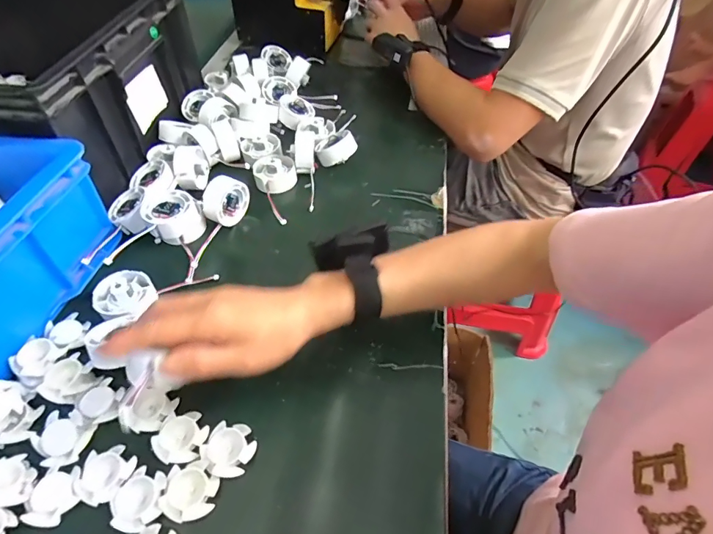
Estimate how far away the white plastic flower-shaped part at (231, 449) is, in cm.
33.6
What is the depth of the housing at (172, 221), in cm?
47.9
